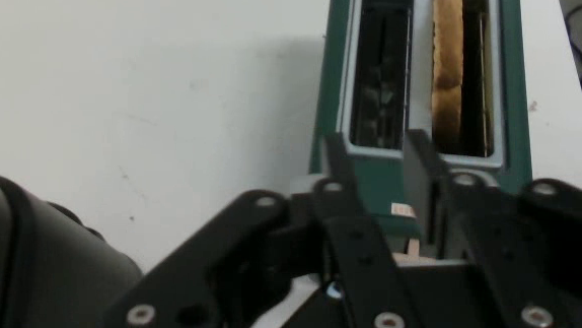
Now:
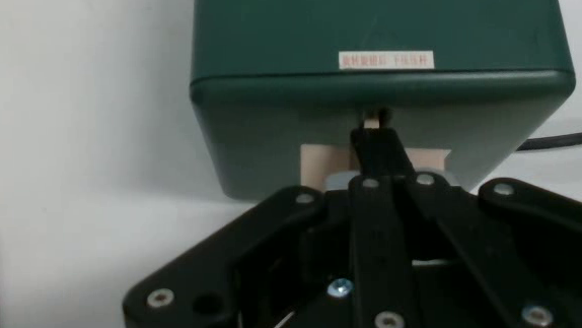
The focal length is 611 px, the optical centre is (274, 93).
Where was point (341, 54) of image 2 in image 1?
[393, 204]
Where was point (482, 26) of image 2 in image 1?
hidden
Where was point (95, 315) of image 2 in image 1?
out of view
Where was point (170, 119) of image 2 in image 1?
hidden
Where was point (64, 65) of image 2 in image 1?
[206, 170]
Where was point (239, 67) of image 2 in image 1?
hidden
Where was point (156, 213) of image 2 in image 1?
hidden
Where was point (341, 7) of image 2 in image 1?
[396, 175]
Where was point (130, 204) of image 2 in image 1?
hidden
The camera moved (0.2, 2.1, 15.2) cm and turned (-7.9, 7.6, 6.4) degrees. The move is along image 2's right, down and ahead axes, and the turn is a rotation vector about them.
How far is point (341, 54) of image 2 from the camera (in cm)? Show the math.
Match in image 1: (393, 204)
Lens distortion: small
Without the rotation = (393, 204) rotated by (7.9, -7.6, -6.4) degrees = (316, 108)
Shift in y = 108 - 54 = 54 px
Pixels from centre = 108 - 93 = 15 px
Depth = (focal length · move down - pixels from centre · move ahead) / shift = (611 · 2.1 - 15 · 15.2) / 54 = (1283.1 - 228) / 54 = 1055.1 / 54 = 19.5 cm
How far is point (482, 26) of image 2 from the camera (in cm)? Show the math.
Match in image 1: hidden, so can't triangulate
Depth by eye ≈ 20.0 cm
